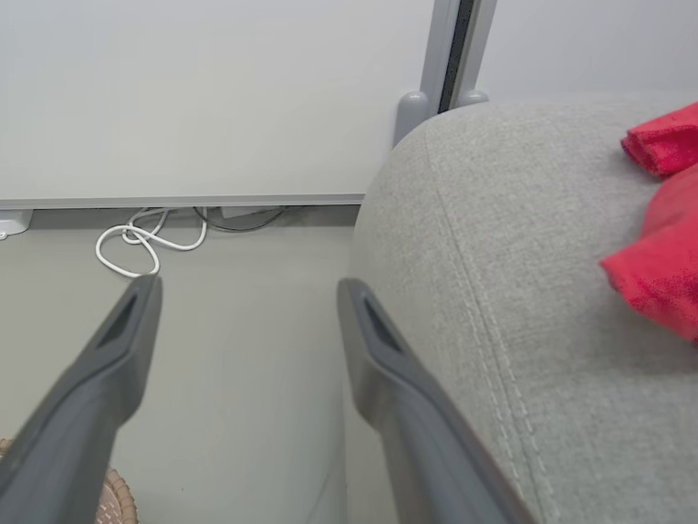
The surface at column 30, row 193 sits 657 millimeters from the camera.
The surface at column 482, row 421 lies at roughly 171 millimeters from the camera.
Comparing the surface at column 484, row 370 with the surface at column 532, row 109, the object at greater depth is the surface at column 532, row 109.
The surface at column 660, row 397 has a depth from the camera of 155 millimeters.
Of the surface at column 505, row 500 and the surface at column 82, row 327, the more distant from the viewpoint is the surface at column 82, row 327.
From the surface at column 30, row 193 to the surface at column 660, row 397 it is 817 millimeters.
